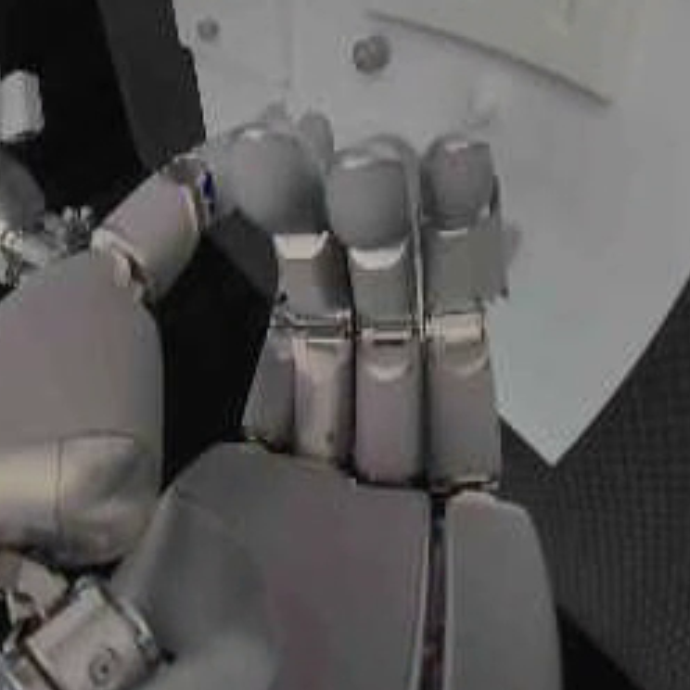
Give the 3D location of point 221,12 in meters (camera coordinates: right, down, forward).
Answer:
(-0.078, -0.186, 0.211)

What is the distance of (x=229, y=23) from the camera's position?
8.41 inches

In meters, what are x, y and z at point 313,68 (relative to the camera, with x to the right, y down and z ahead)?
(-0.014, -0.133, 0.204)

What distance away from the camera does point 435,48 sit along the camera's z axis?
0.150m

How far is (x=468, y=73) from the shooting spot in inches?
5.80

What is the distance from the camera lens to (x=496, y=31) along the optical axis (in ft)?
0.400

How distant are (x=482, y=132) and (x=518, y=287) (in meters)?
0.066

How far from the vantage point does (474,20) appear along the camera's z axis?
12.5 cm

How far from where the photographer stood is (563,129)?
13.4cm

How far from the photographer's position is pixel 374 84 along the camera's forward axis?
0.607 ft

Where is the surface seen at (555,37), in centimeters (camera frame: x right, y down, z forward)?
(8.1, -7.9, 10.9)

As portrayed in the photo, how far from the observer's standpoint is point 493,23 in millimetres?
121

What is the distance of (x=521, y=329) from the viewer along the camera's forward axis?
20.3 centimetres
